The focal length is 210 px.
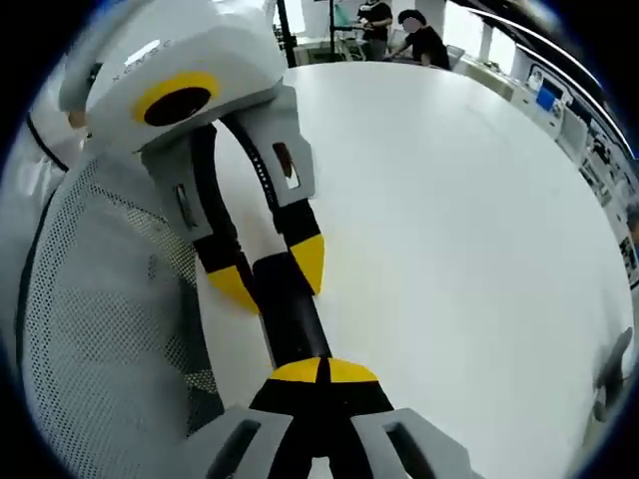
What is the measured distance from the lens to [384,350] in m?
0.133

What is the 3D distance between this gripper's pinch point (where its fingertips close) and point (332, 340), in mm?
14

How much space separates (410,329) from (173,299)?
0.248 meters

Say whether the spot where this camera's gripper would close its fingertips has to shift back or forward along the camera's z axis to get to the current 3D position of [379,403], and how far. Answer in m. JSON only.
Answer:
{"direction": "back", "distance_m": 0.067}

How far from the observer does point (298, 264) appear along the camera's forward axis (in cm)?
13.2

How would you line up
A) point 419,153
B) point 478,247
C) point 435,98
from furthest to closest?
point 435,98, point 419,153, point 478,247

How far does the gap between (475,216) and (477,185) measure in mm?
58

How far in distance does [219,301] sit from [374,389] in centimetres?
14.0

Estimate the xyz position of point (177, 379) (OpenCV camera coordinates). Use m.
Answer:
(-0.148, 0.128, 0.152)

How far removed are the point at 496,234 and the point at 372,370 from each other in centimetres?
18.7

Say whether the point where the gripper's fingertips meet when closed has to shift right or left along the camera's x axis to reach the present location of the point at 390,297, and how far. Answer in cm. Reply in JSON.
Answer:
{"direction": "right", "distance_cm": 4.2}

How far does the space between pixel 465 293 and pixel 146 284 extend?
0.323 meters

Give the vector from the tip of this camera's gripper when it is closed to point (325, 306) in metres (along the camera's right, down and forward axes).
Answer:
(-0.007, -0.018, 0.024)

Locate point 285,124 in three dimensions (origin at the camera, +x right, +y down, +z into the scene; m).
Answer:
(-0.018, -0.066, 0.090)

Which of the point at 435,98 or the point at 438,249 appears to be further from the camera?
the point at 435,98

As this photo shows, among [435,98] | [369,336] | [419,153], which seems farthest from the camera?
[435,98]

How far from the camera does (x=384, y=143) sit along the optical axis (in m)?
0.234

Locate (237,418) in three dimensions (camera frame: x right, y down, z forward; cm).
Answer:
(-2.7, 5.2, 4.9)

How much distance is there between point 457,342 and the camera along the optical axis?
0.420 feet

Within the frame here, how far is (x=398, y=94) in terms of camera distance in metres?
0.324

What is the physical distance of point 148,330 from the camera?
156mm

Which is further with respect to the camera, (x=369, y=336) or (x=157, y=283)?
(x=157, y=283)

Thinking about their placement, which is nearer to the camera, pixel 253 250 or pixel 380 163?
pixel 253 250

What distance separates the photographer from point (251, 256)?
0.573 ft

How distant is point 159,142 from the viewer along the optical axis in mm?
67

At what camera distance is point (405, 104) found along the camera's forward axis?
0.299 m
